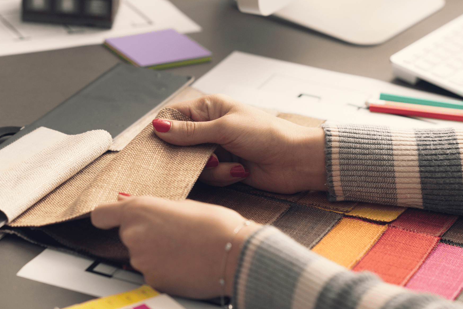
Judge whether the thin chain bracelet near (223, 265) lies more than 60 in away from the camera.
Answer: No
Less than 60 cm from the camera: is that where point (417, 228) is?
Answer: No
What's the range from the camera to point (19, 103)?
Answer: About 88.8 cm
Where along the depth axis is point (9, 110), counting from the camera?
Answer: About 87.3 cm
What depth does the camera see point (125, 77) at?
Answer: About 90.1 cm
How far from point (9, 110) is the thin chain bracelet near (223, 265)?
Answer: About 35.0 cm
